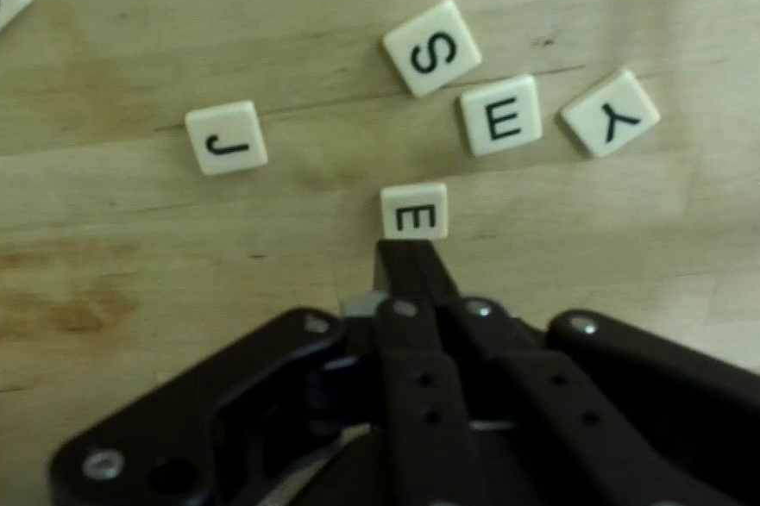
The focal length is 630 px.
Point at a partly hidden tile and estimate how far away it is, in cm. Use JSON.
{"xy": [502, 119], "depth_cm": 16.7}
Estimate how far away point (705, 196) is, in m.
0.18
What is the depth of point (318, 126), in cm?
17.3
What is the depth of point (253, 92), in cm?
16.8
